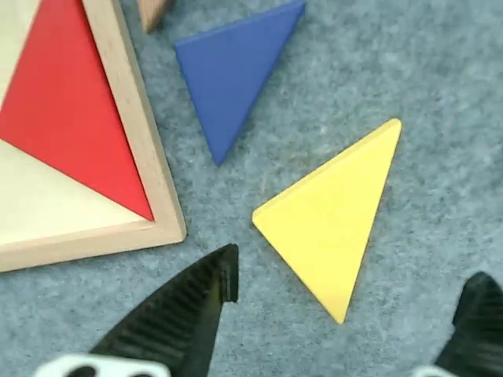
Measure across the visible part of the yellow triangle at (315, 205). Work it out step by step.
Physical size ≈ 4.0 cm
Opposite edges: (278, 194), (373, 222)
Size in pixels = √((373 − 278)² + (222 − 194)²) = 99 px
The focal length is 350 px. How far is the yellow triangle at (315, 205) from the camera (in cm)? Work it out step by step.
Distance from the camera = focal length × physical size ÷ size in pixels = 350 × 4.0 ÷ 99 = 14.1 cm
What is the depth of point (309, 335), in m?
0.177
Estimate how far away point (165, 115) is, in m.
0.140
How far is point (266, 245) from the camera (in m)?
0.159
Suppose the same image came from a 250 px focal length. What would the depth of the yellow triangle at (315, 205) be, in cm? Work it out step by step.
Distance from the camera = focal length × physical size ÷ size in pixels = 250 × 4.0 ÷ 99 = 10.1 cm
